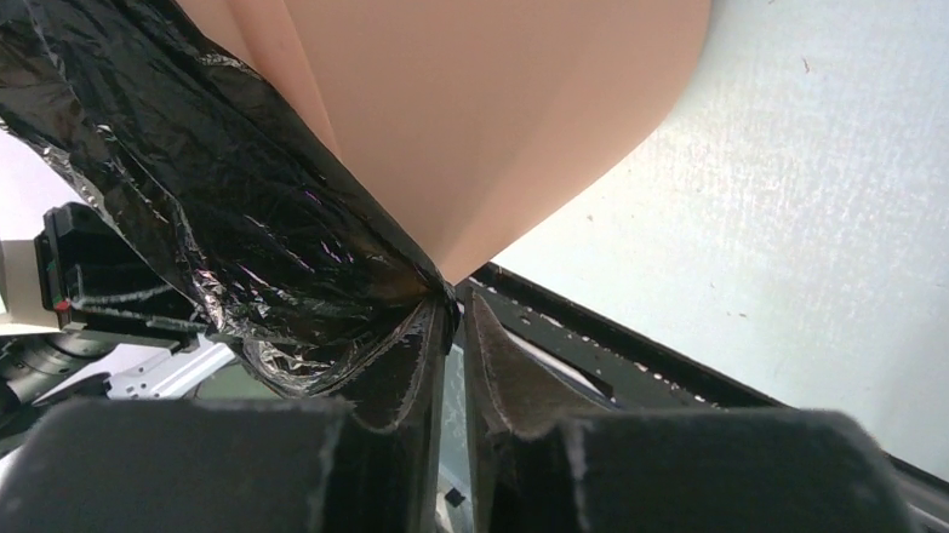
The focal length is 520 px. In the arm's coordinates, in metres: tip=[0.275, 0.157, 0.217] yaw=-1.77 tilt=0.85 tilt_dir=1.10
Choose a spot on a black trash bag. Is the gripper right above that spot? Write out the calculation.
Black trash bag: pixel (78, 56)
Where the gripper would land: (761, 100)
Gap right in the image ≈ -0.065 m
Gap up in the image ≈ 0.066 m
Image right, in the arm's axes = (cos(yaw), sin(yaw)) = (cos(-1.77), sin(-1.77)) = (-0.198, -0.980)
Image up, in the arm's axes = (-sin(yaw), cos(yaw)) = (0.980, -0.198)
Move = gap right * image right + gap up * image up = -0.065 * (-0.198, -0.980) + 0.066 * (0.980, -0.198) = (0.078, 0.051) m
Target = tip + move = (0.275, 0.157) + (0.078, 0.051) = (0.353, 0.208) m
Length of the move = sqrt(0.078^2 + 0.051^2) = 0.093 m
Lined up (within 0.02 m)? 0.093 >= 0.02, so no
